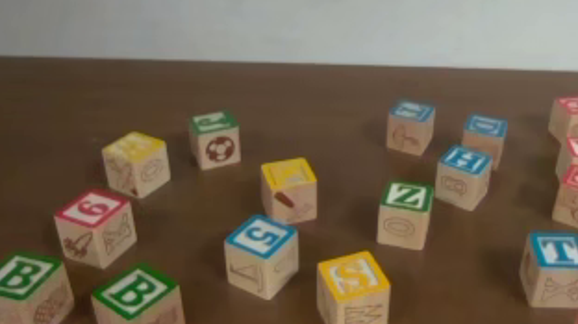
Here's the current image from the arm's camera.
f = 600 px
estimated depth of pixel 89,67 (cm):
61.9
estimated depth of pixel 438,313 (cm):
32.6
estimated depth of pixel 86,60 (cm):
63.7
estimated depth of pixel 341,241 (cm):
38.2
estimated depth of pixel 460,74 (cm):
59.5
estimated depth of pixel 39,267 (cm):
32.7
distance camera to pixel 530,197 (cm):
41.5
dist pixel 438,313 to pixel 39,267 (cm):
20.8
